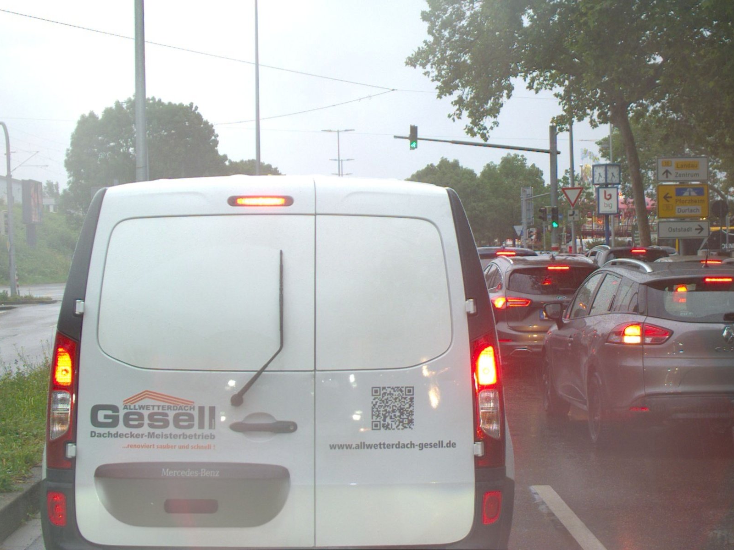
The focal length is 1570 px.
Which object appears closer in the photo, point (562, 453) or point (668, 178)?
point (562, 453)

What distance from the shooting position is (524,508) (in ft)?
18.1

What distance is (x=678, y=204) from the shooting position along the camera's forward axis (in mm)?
43520

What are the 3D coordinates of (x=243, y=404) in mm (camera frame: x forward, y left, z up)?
(5491, 430, -448)

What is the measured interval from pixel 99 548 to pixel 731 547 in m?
6.86

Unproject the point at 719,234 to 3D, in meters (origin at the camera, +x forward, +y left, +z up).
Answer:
(43.49, -9.73, 1.10)

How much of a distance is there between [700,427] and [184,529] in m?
6.89

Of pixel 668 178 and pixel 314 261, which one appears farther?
pixel 668 178

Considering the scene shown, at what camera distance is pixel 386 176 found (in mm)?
5554

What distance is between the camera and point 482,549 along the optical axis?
550 cm

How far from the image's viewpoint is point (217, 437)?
5.46 meters

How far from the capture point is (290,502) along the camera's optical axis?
17.9ft

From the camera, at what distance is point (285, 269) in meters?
5.52

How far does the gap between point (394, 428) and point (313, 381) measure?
328 millimetres

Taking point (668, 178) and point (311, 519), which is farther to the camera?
point (668, 178)

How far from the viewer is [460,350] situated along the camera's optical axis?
553 centimetres

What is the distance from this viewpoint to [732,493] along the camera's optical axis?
36.9 ft

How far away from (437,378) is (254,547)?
862 mm

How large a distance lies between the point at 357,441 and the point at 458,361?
1.48 feet

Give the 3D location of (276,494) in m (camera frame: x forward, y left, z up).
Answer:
(5.48, 0.32, -0.76)

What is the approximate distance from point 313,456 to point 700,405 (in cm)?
659
